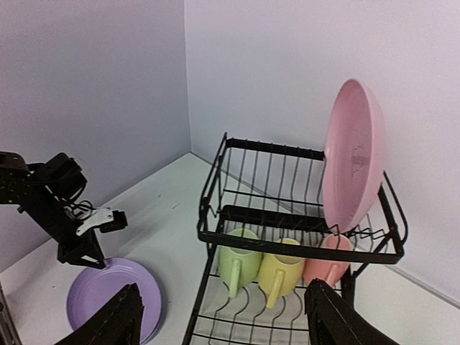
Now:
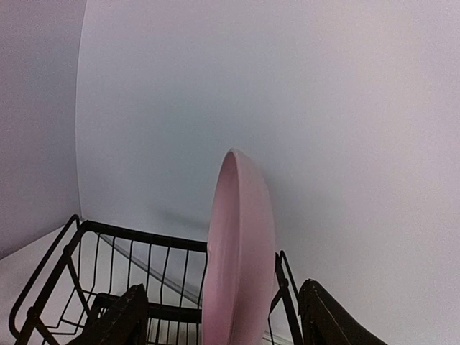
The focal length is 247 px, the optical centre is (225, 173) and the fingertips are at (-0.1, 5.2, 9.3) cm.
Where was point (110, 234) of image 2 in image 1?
[251, 149]
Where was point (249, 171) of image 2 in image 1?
[368, 88]
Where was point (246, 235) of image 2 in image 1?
[374, 124]
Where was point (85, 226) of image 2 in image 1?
[230, 142]
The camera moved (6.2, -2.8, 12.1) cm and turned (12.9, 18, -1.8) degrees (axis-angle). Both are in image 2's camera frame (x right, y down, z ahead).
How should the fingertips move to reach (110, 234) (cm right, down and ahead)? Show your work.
In image 1: (251, 149)
Lens distortion: too large to triangulate
Depth by eye ≈ 29.7 cm
Right of the camera ≈ -15.2 cm
Down from the camera ≈ 8.2 cm
From the fingertips = (right, down, depth) - fingertips = (-15.2, 8.2, 29.7) - (-0.1, 5.2, 9.3) = (-15.1, 3.0, 20.4) cm
Is that point where the fingertips would close? no
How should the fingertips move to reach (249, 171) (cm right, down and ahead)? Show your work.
In image 1: (368, 88)
Lens distortion: too large to triangulate
Depth by eye ≈ 15.2 cm
Right of the camera = (x - centre x) × depth / focal length = (249 - 225) × 15.2 / 247 = 1.5 cm
Down from the camera = (y - centre y) × depth / focal length = (171 - 173) × 15.2 / 247 = -0.1 cm
From the fingertips = (right, down, depth) - fingertips = (1.5, -0.1, 15.2) - (-0.1, 5.2, 9.3) = (1.6, -5.3, 5.9) cm
Is that point where the fingertips would close? no
